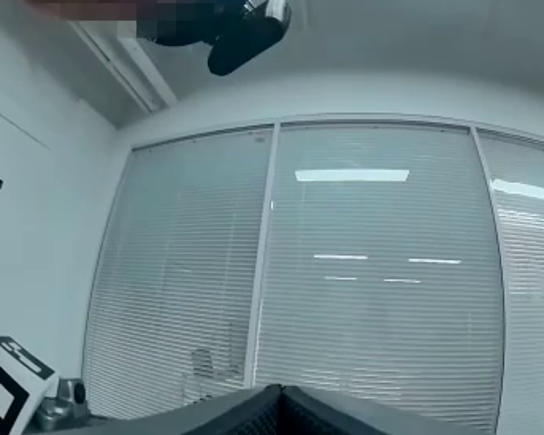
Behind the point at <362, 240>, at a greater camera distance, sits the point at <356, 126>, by 0.26 m.
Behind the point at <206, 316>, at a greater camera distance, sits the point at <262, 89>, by 0.55 m.
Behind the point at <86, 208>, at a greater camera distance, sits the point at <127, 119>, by 0.38 m.
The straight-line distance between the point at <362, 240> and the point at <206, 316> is 0.80 m.
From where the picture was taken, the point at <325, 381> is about 0.80 m away.
